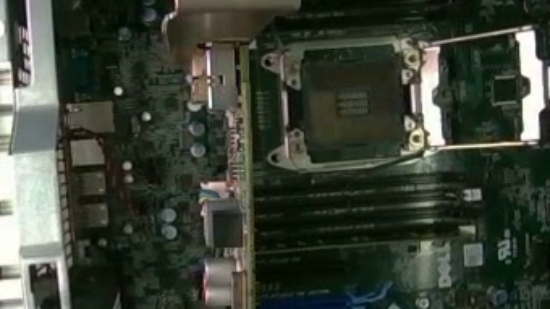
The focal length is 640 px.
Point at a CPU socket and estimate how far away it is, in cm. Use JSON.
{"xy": [348, 88], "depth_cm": 36.9}
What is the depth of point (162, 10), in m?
0.367
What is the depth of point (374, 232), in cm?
37.2
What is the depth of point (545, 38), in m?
0.373
